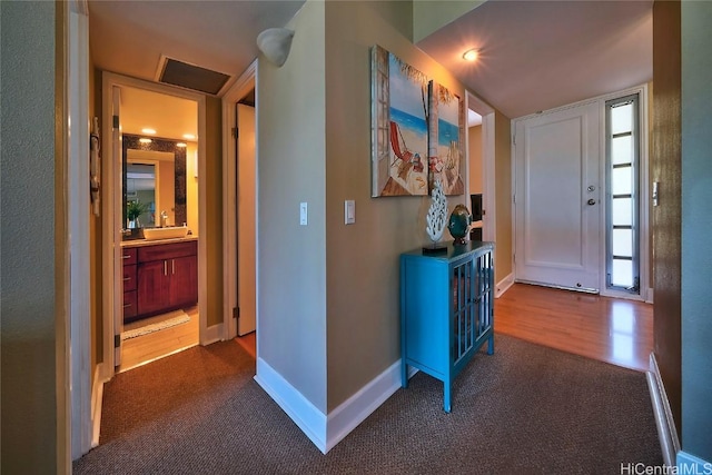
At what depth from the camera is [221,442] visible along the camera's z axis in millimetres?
1360

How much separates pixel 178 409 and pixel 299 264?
108 cm

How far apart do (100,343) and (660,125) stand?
346 centimetres

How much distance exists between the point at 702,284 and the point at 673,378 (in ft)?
1.69

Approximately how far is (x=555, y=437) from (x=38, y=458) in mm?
1803

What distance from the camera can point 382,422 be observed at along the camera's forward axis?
1.47 meters

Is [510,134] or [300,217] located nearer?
[300,217]

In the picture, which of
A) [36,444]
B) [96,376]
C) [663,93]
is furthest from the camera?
[96,376]

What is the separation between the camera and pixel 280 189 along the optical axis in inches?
64.7

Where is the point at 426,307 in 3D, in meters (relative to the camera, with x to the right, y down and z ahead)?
(0.40, 0.39, 1.62)

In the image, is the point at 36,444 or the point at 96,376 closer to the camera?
the point at 36,444

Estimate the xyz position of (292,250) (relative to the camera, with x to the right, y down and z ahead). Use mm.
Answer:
(-345, 72, 1557)

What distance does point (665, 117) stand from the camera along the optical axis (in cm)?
132

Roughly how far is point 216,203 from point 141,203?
5.13 ft

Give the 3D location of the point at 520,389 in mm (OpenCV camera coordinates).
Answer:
(953, 885, 1678)

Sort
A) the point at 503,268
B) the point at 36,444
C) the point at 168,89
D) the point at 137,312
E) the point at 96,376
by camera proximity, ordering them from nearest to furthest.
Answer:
the point at 36,444 → the point at 96,376 → the point at 168,89 → the point at 137,312 → the point at 503,268

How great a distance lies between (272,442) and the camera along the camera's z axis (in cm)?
136

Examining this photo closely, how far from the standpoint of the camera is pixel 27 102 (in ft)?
2.02

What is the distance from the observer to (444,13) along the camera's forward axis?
68.4 inches

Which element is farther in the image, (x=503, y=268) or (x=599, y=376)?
(x=503, y=268)

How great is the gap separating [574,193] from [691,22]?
2.78 metres

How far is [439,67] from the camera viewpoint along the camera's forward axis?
217cm

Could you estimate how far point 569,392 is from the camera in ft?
5.39
